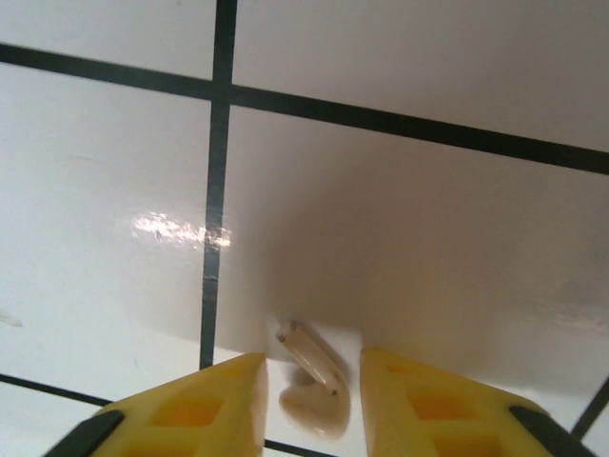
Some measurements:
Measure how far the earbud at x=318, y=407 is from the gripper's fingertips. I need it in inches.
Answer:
0.4 inches.
